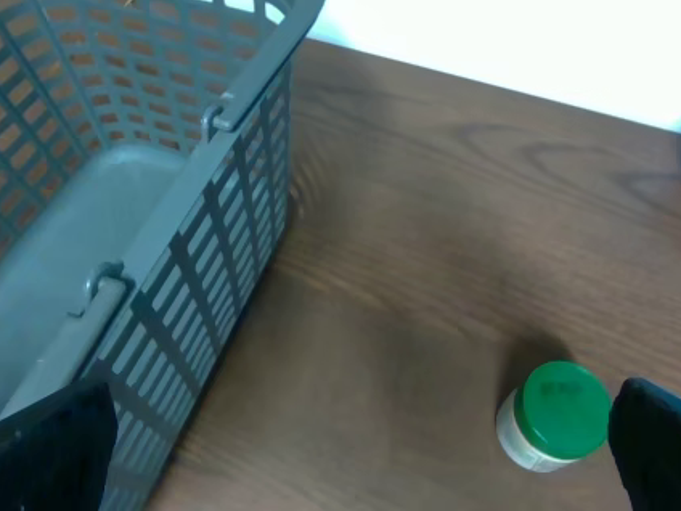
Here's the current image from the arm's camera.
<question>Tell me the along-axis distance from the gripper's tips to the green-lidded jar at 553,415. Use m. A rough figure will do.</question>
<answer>0.20</answer>
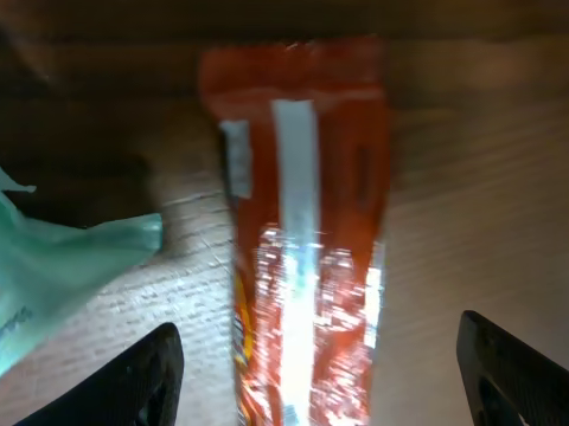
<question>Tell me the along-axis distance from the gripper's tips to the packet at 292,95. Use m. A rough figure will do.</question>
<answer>0.03</answer>
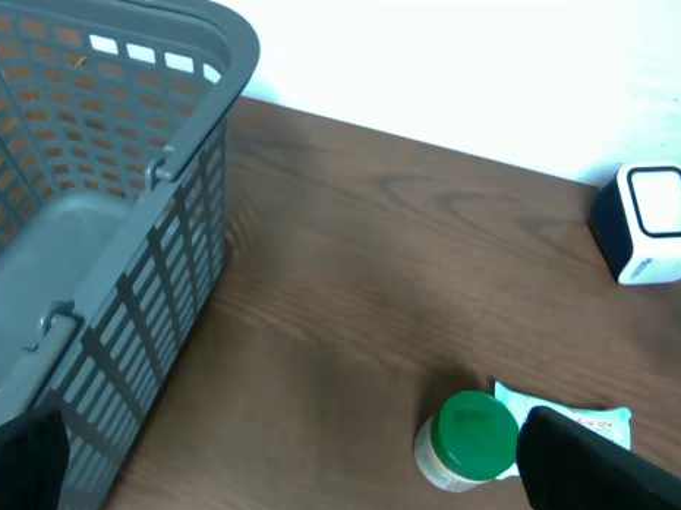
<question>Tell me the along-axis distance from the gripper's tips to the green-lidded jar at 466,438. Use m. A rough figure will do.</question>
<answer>0.20</answer>
